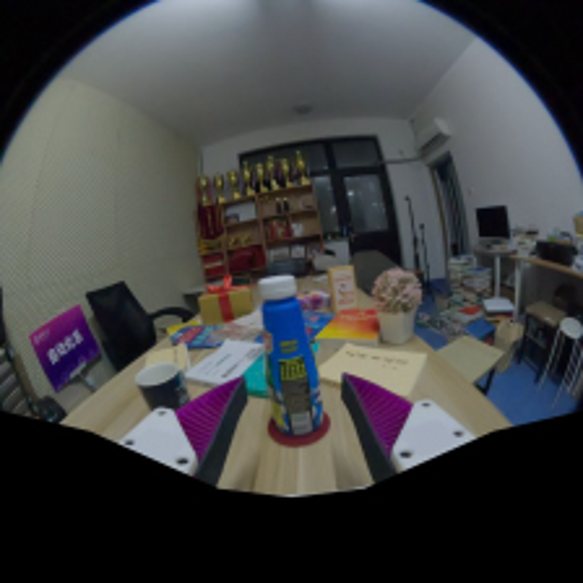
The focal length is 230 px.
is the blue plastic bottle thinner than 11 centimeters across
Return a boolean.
True
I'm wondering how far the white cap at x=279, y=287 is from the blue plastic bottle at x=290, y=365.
Approx. 8.6 centimeters.
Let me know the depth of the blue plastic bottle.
Approx. 23.9 centimeters.
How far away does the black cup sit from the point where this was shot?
Approx. 25.8 centimeters.
